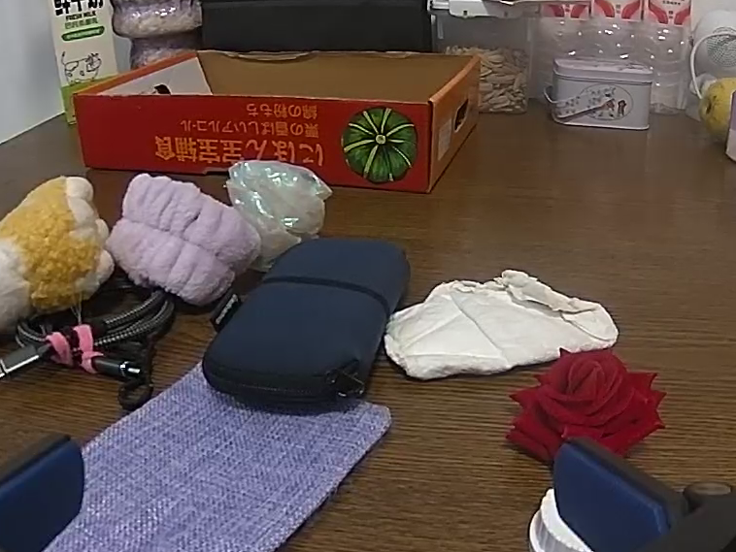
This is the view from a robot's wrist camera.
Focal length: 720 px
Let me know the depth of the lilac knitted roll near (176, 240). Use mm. 377
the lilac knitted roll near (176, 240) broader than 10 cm No.
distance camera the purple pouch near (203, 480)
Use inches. 10
